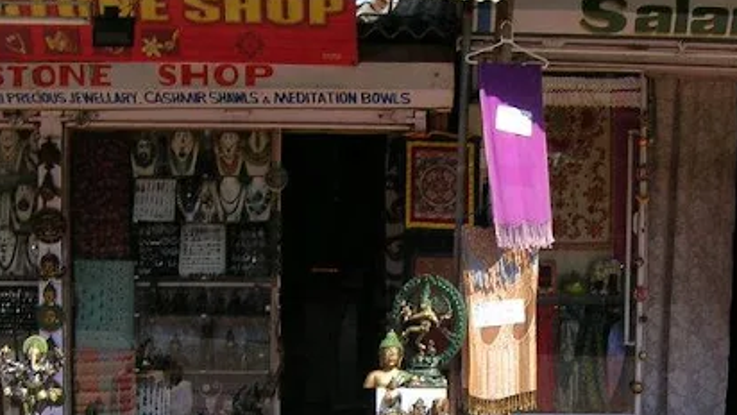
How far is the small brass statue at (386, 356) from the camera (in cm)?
634.0
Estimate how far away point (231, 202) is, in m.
8.70
